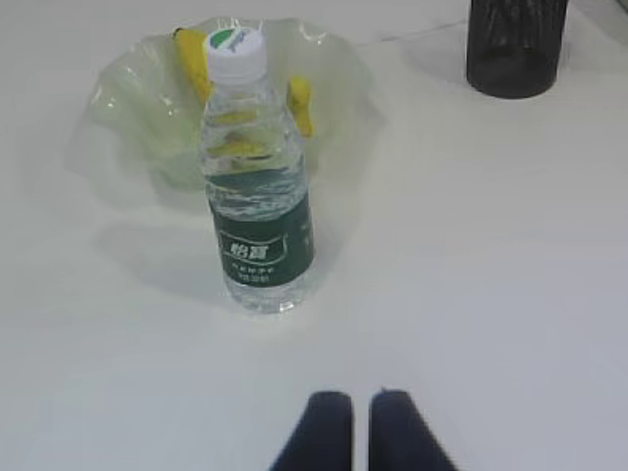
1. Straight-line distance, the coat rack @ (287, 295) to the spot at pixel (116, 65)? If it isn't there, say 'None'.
None
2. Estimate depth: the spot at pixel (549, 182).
57.7 centimetres.
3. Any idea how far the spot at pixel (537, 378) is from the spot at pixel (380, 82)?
34.1 centimetres.
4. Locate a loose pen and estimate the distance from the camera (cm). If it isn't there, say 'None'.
None
